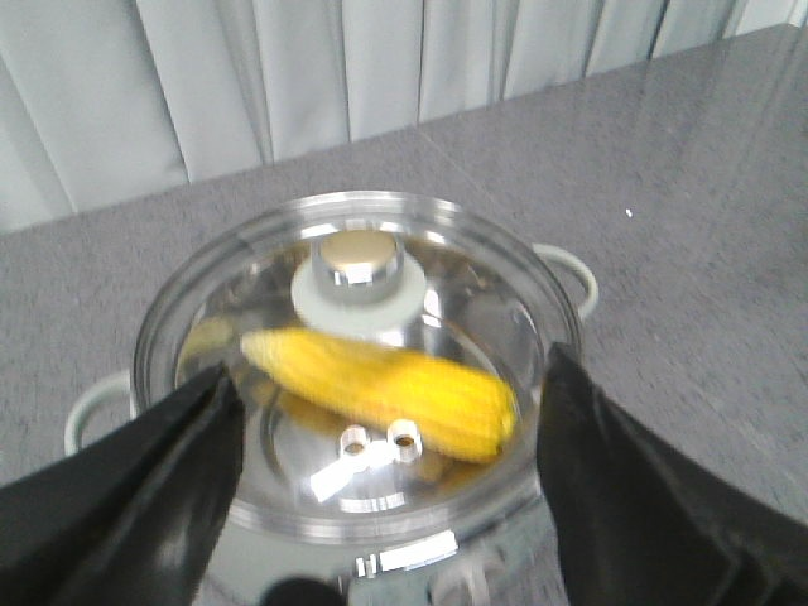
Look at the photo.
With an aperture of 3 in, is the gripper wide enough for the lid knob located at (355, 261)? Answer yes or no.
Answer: yes
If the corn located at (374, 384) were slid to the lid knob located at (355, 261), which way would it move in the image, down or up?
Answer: up
